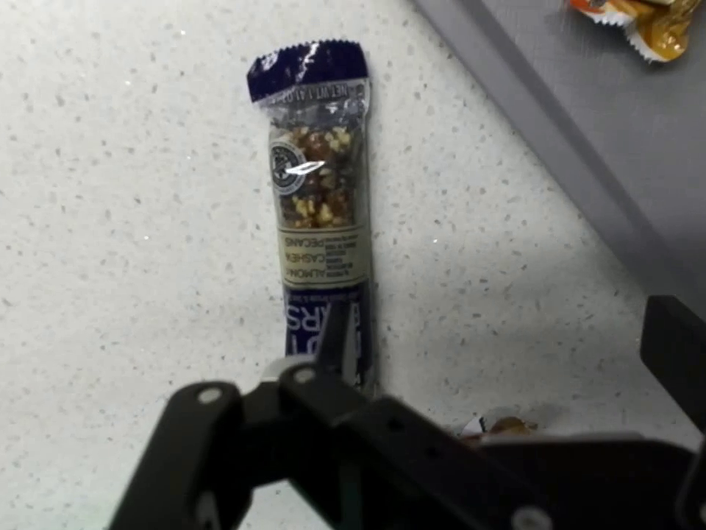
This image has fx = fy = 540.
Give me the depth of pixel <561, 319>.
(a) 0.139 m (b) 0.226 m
b
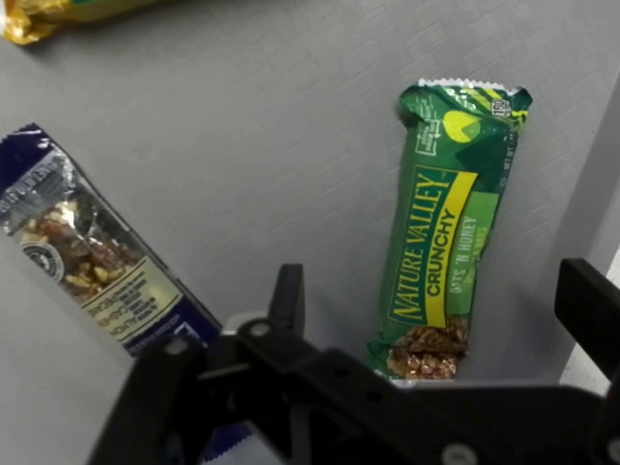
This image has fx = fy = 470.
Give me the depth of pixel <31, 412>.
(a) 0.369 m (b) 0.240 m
b
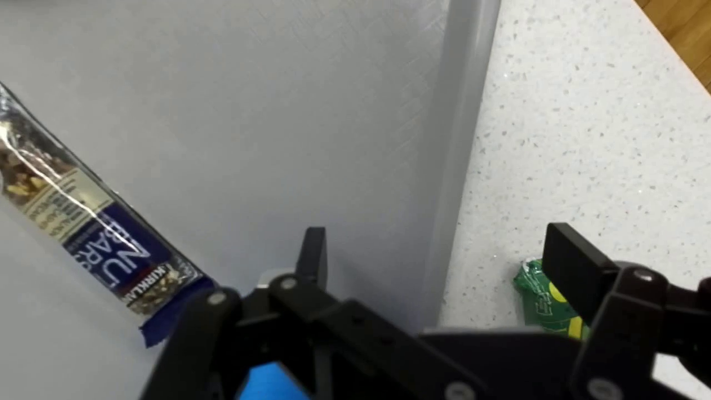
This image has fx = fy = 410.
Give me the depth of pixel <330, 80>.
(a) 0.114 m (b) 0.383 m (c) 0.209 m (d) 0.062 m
c
